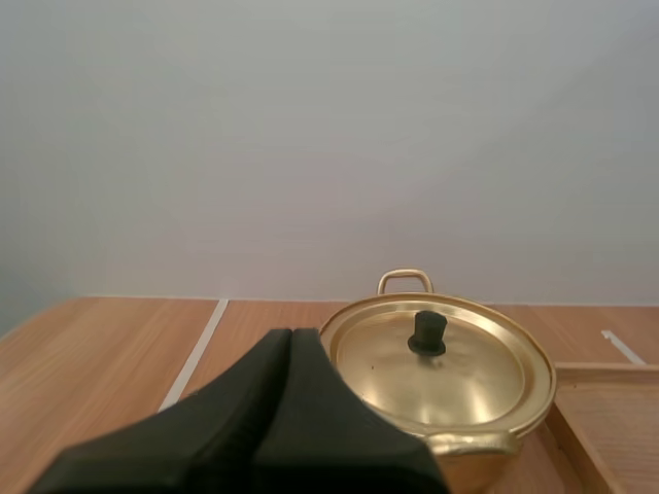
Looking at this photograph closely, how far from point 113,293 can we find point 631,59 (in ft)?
2.119

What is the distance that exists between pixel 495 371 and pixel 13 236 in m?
0.556

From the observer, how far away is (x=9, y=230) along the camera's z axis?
0.482m

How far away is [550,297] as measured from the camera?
501 millimetres

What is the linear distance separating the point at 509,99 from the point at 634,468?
0.339 m

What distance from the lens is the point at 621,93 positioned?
0.410 meters

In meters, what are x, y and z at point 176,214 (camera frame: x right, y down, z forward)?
(-0.188, -0.037, 0.470)

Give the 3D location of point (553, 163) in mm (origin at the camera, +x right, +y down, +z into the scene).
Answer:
(239, -92, 439)

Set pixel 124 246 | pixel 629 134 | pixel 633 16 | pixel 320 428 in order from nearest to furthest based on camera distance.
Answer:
pixel 320 428, pixel 633 16, pixel 629 134, pixel 124 246

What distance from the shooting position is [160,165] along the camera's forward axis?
0.448 meters

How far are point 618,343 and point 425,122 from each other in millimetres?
314

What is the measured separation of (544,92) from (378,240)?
23.5cm

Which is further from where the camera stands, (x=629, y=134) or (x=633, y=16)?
(x=629, y=134)

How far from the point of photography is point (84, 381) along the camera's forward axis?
36.2 centimetres

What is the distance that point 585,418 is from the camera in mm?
316

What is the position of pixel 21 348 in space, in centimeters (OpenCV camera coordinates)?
(-32.5, 10.5, 40.8)

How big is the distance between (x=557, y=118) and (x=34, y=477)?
0.550 m

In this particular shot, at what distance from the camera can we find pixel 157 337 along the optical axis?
16.95 inches

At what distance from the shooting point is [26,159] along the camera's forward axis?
0.448 m

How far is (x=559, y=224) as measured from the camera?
1.527 ft

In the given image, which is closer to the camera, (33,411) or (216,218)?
(33,411)

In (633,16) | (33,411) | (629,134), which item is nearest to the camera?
(33,411)

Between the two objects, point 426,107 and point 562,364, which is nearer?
point 562,364
